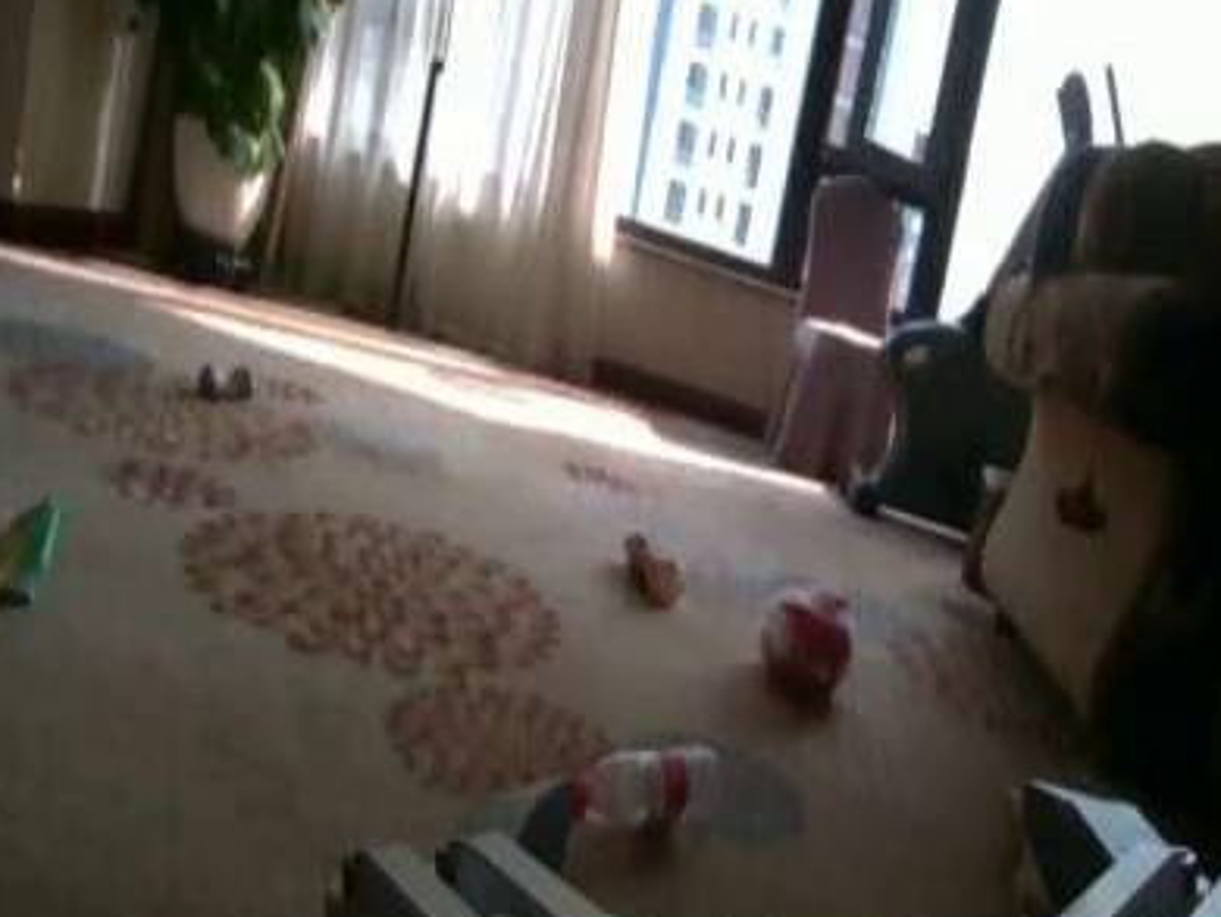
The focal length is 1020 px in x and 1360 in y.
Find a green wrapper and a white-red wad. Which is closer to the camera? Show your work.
Green wrapper: pixel (1, 558), depth ≈ 120.4 cm
White-red wad: pixel (806, 640), depth ≈ 165.3 cm
Depths: 120.4 < 165.3
Answer: green wrapper
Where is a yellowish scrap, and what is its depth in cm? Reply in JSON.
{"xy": [649, 568], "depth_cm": 189.3}
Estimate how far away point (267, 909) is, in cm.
84.6
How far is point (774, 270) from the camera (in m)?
4.34
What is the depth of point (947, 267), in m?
4.37
